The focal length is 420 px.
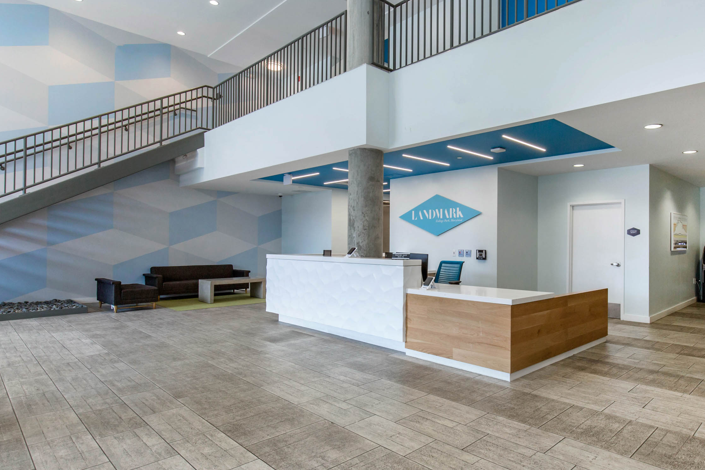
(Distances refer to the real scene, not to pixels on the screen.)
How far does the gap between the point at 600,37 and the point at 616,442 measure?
3.63 meters

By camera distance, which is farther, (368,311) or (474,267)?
(474,267)

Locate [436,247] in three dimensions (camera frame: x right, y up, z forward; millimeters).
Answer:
(1819, -277, 9180)

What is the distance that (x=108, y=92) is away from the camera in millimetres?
10076

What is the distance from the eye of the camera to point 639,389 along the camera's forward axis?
410cm

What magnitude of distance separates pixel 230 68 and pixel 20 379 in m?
10.5

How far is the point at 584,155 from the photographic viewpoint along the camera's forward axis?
7.18 metres

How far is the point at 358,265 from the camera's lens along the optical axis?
5.79 m

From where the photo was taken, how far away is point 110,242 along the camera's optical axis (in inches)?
395

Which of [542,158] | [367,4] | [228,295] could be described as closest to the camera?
[367,4]

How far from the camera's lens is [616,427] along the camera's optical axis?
322 cm

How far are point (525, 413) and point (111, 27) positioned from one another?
11.9 m

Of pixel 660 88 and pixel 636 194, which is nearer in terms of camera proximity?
pixel 660 88

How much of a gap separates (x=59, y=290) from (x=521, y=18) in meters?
10.9

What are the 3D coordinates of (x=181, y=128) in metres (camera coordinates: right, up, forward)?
(-4.83, 2.99, 11.61)

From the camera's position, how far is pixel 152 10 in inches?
371

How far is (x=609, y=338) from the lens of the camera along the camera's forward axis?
20.7 ft

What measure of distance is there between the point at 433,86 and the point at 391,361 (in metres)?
3.62

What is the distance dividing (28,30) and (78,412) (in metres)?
9.60

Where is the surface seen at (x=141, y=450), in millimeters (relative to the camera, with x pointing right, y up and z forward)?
(-1368, -1397, 2680)

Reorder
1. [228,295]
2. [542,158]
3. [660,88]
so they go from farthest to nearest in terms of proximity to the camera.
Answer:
[228,295], [542,158], [660,88]

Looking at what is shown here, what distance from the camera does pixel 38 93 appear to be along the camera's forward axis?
9.02 meters

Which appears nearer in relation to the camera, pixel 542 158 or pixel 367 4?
pixel 367 4
